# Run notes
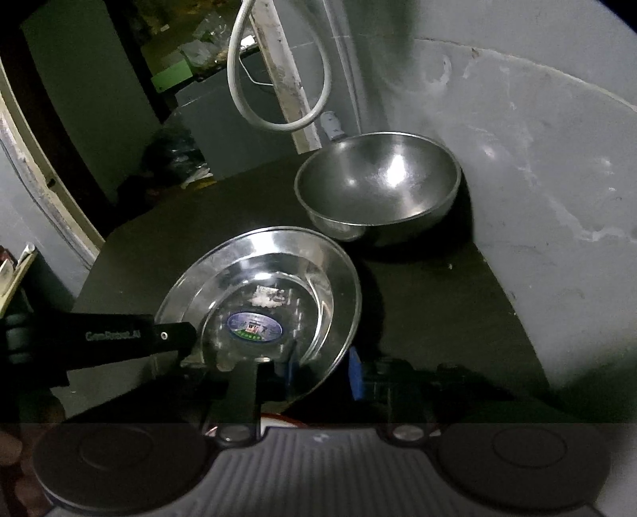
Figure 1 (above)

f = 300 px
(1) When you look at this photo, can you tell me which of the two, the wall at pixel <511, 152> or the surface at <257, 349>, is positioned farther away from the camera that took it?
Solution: surface at <257, 349>
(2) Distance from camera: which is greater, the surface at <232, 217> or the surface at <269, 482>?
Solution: surface at <232, 217>
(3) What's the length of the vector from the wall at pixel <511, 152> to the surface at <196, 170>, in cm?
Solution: 163.0
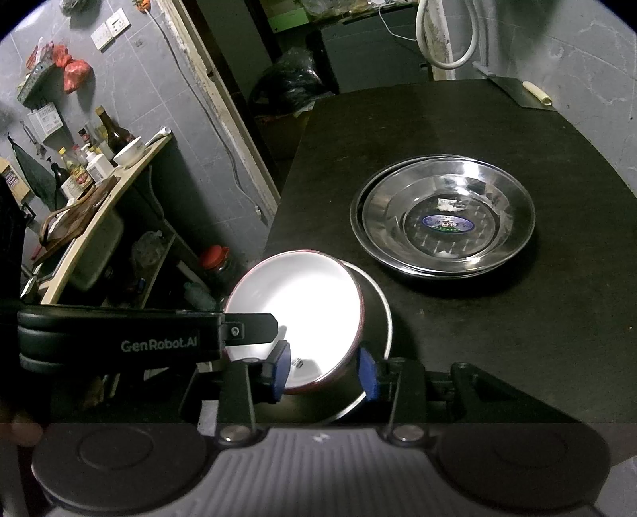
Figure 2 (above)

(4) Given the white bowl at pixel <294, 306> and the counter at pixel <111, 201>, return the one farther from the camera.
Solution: counter
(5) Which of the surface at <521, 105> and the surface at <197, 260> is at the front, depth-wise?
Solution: surface at <521, 105>
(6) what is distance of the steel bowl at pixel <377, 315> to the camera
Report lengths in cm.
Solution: 17.4
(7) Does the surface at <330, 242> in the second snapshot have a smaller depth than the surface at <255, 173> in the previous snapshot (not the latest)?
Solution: Yes.
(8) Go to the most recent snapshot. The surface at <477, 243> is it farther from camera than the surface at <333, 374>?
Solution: Yes.
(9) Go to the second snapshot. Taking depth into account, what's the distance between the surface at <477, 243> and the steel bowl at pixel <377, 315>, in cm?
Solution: 13.2
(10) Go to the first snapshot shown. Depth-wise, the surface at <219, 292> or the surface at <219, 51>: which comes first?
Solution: surface at <219, 292>
